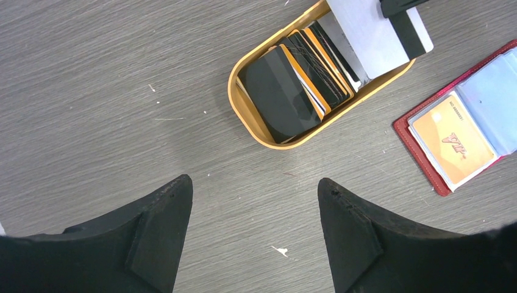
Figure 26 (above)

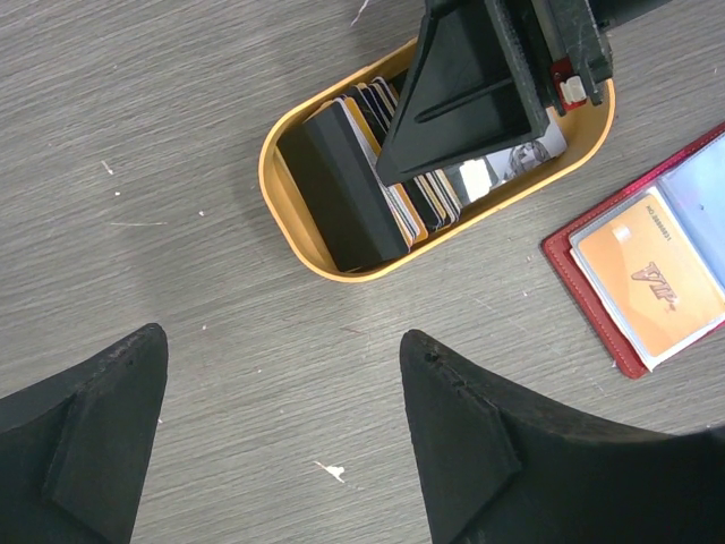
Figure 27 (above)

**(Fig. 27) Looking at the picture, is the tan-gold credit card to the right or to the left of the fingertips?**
right

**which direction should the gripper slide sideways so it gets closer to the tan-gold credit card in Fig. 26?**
right

